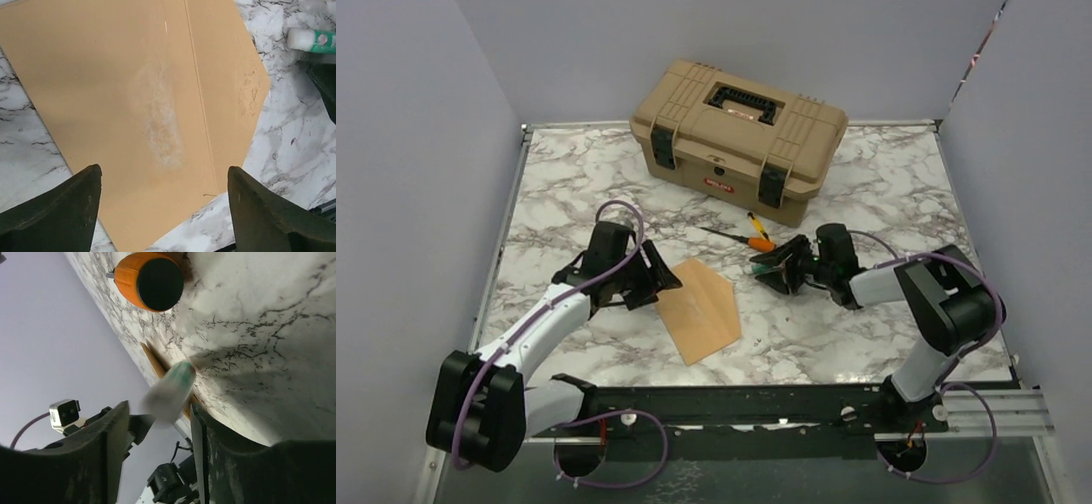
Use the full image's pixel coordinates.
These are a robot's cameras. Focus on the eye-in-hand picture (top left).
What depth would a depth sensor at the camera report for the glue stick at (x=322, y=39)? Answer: 274 mm
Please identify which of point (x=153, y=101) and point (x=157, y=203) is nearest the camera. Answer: point (x=153, y=101)
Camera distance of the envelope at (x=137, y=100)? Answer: 204 mm
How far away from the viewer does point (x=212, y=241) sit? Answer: 345 mm
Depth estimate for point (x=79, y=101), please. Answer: 182 mm
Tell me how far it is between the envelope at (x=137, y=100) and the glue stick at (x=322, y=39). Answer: 187 mm
